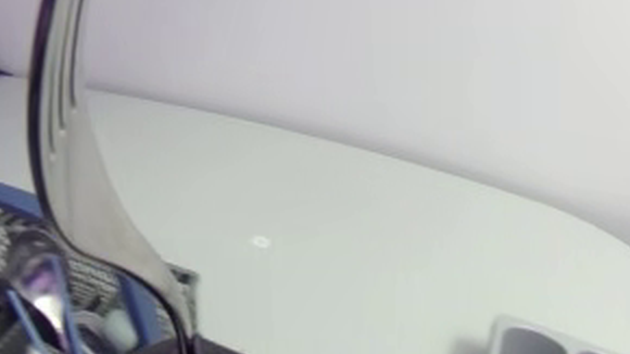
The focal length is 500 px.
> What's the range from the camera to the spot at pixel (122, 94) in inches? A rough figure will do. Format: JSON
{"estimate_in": 35}
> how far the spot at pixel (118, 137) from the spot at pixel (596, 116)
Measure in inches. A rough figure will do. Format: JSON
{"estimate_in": 29}
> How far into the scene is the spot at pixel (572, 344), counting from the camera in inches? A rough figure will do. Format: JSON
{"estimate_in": 16}
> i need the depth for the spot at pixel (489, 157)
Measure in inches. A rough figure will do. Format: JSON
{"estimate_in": 29}
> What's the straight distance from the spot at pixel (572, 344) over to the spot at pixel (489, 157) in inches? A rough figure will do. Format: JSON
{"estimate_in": 14}
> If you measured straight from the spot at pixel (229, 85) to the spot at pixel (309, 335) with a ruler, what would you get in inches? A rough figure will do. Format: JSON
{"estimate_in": 19}
